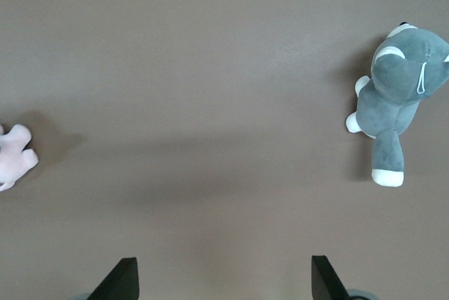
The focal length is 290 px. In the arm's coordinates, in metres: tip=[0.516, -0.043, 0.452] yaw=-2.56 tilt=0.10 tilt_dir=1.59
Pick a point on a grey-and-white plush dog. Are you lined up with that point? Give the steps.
Grey-and-white plush dog: pixel (398, 96)
Going straight down, the gripper lands at: (249, 137)
Gap right in the picture: about 0.245 m
Gap up in the picture: about 0.084 m
Picture right, in the arm's axes = (cos(yaw), sin(yaw)) = (cos(-2.56), sin(-2.56)) = (-0.836, -0.549)
Picture up, in the arm's axes = (-sin(yaw), cos(yaw)) = (0.549, -0.836)
Move = gap right * picture right + gap up * picture up = 0.245 * (-0.836, -0.549) + 0.084 * (0.549, -0.836) = (-0.159, -0.205) m
New position = tip + move = (0.516, -0.043) + (-0.159, -0.205) = (0.357, -0.248) m
Distance to move = sqrt((-0.159)^2 + (-0.205)^2) = 0.259 m
Lined up (within 0.02 m)? 0.259 >= 0.02, so no
